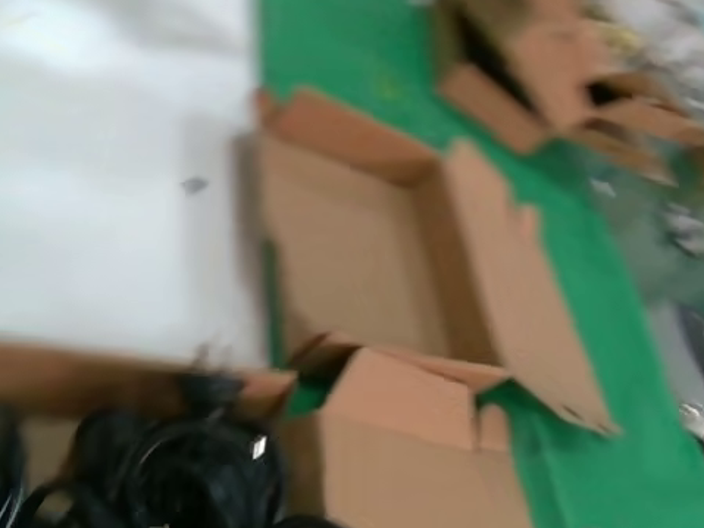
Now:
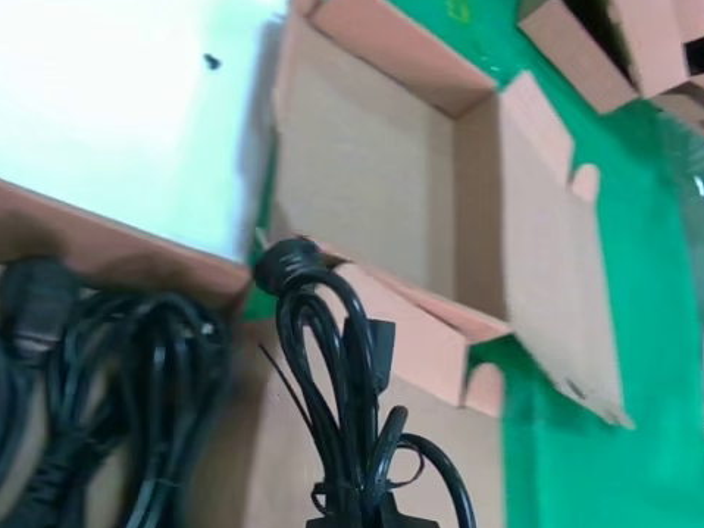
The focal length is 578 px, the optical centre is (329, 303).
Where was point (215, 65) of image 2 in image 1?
[199, 187]
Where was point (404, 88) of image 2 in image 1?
[361, 171]
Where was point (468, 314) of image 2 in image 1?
[470, 368]
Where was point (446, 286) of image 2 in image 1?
[437, 338]
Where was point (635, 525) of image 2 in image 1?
[647, 524]
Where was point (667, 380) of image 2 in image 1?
[638, 382]
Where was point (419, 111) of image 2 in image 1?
[377, 188]
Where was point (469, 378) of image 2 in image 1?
[479, 424]
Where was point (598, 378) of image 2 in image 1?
[586, 397]
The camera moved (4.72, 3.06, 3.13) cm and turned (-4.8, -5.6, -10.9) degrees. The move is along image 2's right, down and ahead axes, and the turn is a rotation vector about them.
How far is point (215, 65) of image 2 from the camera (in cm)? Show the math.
Same point in image 1: (199, 187)
Lens distortion: small
Without the rotation = (199, 187) rotated by (4.8, 5.6, 10.9) degrees = (284, 121)
Disparity in x = 284 − 215 = 69 px
Pixels from centre = 284 − 329 = -45 px
Depth = (focal length × move right − pixels from centre × move ahead) / disparity = (578 × 4.72 − (-45) × 3.13) / 69 = (2728.16 − (-140.85)) / 69 = 2869.01 / 69 = 41.6 cm
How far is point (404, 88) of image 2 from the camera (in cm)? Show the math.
Same point in image 1: (361, 171)
Lens distortion: small
Without the rotation = (361, 171) rotated by (4.8, 5.6, 10.9) degrees = (449, 131)
Disparity in x = 449 − 404 = 45 px
Pixels from centre = 449 − 329 = 120 px
Depth = (focal length × move right − pixels from centre × move ahead) / disparity = (578 × 4.72 − 120 × 3.13) / 45 = (2728.16 − 375.6) / 45 = 2352.56 / 45 = 52.3 cm
